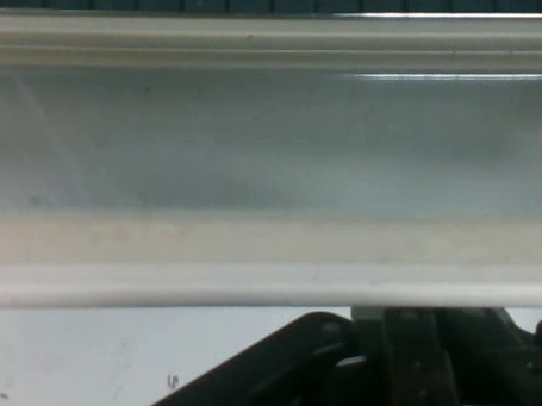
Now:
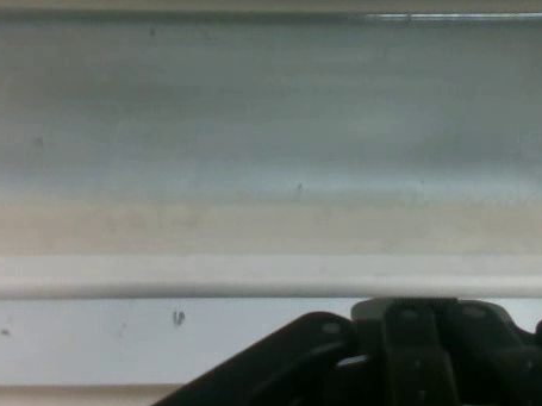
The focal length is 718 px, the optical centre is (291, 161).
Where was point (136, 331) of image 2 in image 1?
[130, 395]
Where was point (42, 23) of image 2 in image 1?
[37, 77]
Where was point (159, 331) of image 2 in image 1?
[152, 395]
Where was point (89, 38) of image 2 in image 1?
[84, 93]
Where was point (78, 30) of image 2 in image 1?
[73, 84]
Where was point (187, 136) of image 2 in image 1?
[181, 193]
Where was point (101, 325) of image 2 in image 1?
[96, 389]
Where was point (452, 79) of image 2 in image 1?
[441, 136]
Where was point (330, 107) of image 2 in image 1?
[322, 164]
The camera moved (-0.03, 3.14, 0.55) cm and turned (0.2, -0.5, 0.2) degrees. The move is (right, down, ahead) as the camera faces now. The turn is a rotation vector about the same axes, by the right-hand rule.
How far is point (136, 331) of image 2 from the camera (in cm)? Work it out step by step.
In image 1: (130, 395)
Lens distortion: small
Corrected for the turn = (130, 395) rotated by (-0.2, 0.5, -0.2) degrees = (137, 398)
Shift in y = 398 - 331 = 67 px
Pixels from centre = 398 - 161 = 237 px
Depth = (focal length * move down - pixels from centre * move ahead) / shift = (718 * 3.14 - 237 * 0.55) / 67 = (2254.52 - 130.35) / 67 = 2124.17 / 67 = 31.7 cm
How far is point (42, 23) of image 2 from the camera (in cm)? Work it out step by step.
In image 1: (37, 77)
Lens distortion: small
Corrected for the turn = (37, 77) rotated by (-0.2, 0.5, -0.2) degrees = (44, 81)
Shift in y = 81 - 23 = 58 px
Pixels from centre = 81 - 161 = -80 px
Depth = (focal length * move down - pixels from centre * move ahead) / shift = (718 * 3.14 - (-80) * 0.55) / 58 = (2254.52 - (-44)) / 58 = 2298.52 / 58 = 39.6 cm
